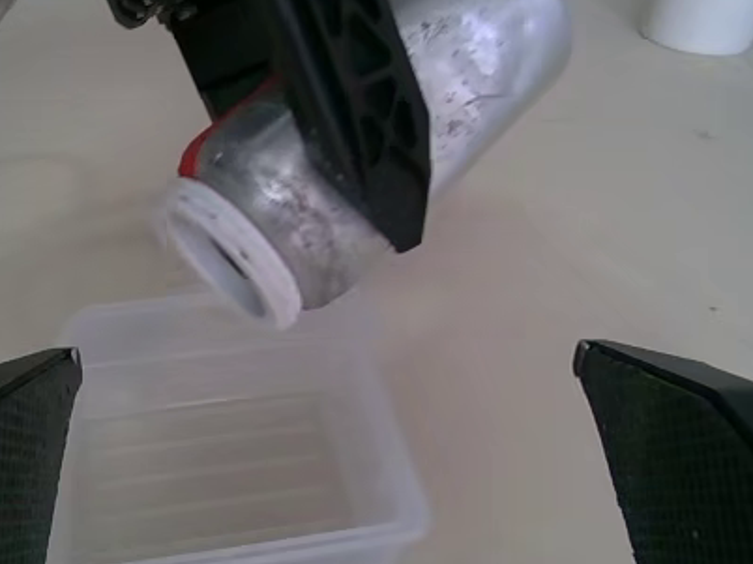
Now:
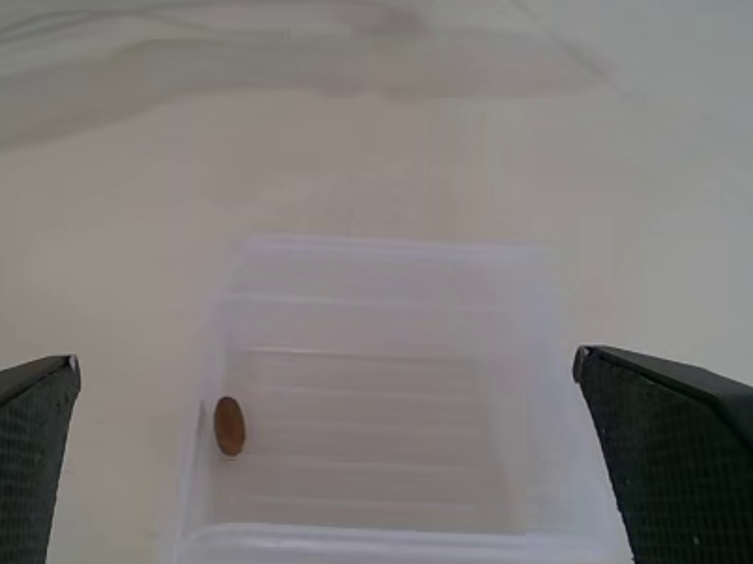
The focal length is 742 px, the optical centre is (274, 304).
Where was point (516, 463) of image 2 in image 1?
[347, 472]
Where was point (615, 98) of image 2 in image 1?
hidden
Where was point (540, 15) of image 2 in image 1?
hidden
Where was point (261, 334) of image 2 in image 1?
[102, 401]
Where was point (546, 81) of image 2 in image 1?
hidden
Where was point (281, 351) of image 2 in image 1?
[123, 413]
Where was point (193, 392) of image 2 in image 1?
hidden
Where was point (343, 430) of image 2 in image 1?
[188, 473]
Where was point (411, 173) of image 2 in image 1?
hidden
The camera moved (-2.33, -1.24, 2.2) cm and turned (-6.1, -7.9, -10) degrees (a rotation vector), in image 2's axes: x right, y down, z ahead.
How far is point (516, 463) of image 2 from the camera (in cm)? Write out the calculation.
In image 1: (347, 472)
Lens distortion: small
Corrected for the turn = (347, 472) rotated by (6.1, 7.9, 10) degrees = (426, 412)
Disparity in x = 426 - 516 = -90 px
Pixels from centre = 426 - 274 = 152 px
Depth = (focal length * move right - pixels from centre * move ahead) / disparity = (742 * (-2.33) - 152 * 2.2) / (-90) = (-1728.86 - 334.4) / (-90) = -2063.26 / (-90) = 22.9 cm
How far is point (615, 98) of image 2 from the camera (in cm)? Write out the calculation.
In image 1: hidden, so can't triangulate
Estimated depth: about 38.5 cm
